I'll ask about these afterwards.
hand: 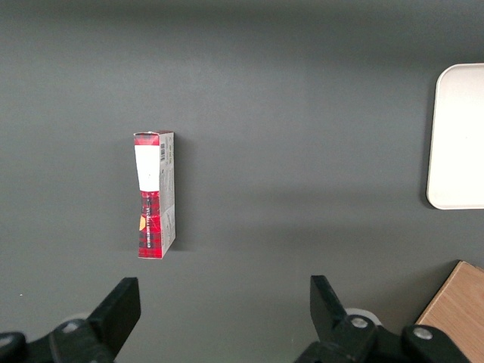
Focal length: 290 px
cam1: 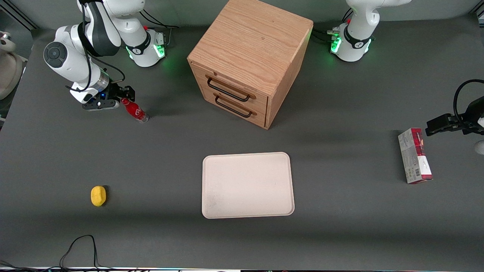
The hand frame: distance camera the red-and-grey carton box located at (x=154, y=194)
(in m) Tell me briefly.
Roughly 0.452 metres from the viewpoint.
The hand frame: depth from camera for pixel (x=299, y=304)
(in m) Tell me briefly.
Maybe 0.593 metres.
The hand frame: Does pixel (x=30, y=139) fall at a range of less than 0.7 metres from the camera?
yes
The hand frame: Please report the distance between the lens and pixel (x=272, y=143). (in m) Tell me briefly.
Maybe 0.532 metres.
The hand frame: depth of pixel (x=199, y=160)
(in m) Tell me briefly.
Depth: 0.536 metres.
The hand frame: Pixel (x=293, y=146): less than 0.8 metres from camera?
yes
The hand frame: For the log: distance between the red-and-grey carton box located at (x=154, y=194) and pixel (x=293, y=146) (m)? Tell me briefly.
Straight line: 0.256 metres.
